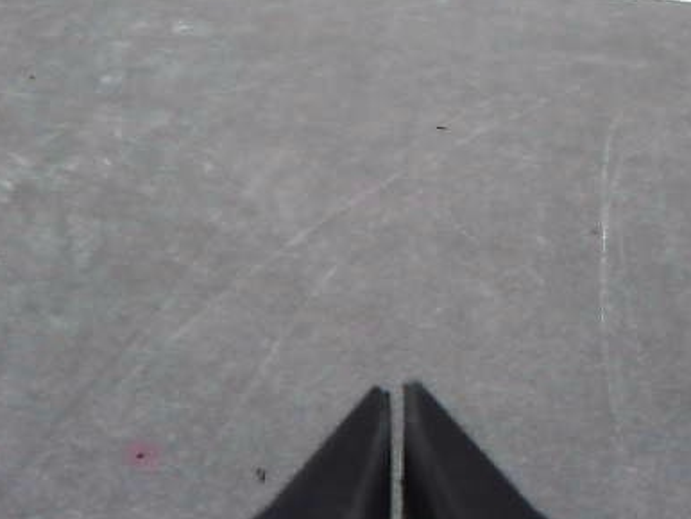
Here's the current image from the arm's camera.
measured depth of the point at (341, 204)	0.38 meters.
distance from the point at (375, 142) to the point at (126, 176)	0.13 meters.
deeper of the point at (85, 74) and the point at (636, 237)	The point at (85, 74).
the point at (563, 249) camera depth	0.36 meters.
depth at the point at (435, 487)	0.09 meters.
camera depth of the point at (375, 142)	0.43 meters.
